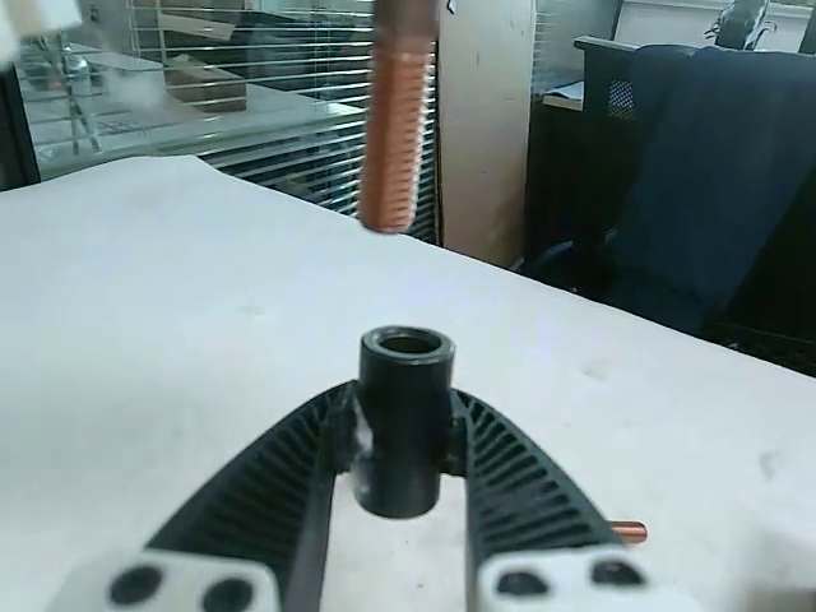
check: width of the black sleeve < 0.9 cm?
no
